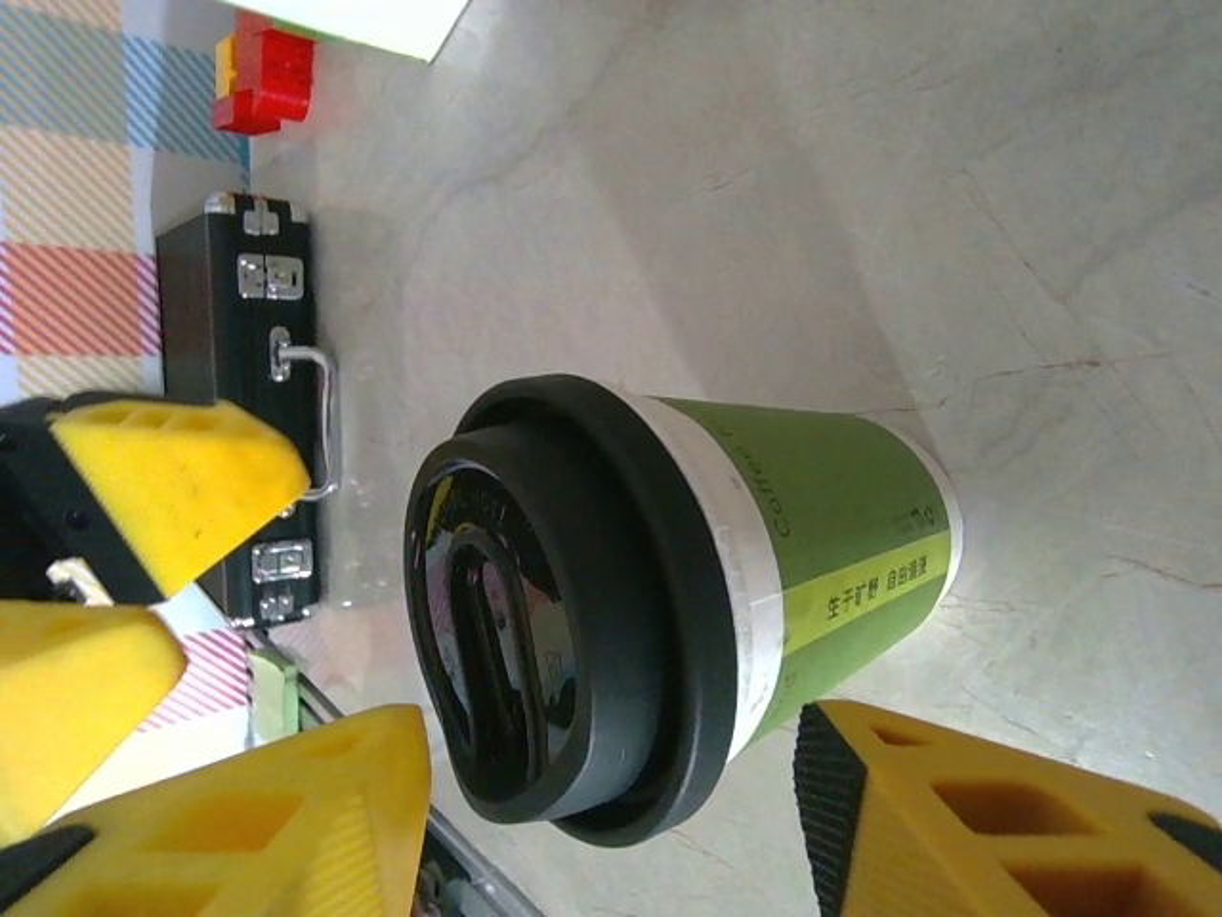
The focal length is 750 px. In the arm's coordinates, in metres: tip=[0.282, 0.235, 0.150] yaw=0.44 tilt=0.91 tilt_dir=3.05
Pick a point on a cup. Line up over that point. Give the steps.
Cup: pixel (669, 593)
Spot straight below the gripper: (721, 702)
Gap right in the image ≈ -0.008 m
Gap up in the image ≈ 0.015 m
Image right, in the arm's axes = (cos(yaw), sin(yaw)) = (cos(0.44), sin(0.44)) = (0.905, 0.426)
Image up, in the arm's axes = (-sin(yaw), cos(yaw)) = (-0.426, 0.905)
Move = gap right × image right + gap up × image up = -0.008 × (0.905, 0.426) + 0.015 × (-0.426, 0.905) = (-0.014, 0.010) m
New position = tip + move = (0.282, 0.235) + (-0.014, 0.010) = (0.268, 0.245) m
Distance to move = √((-0.014)² + 0.010²) = 0.017 m
Lined up already (within 0.02 m)? 0.017 < 0.02, so yes
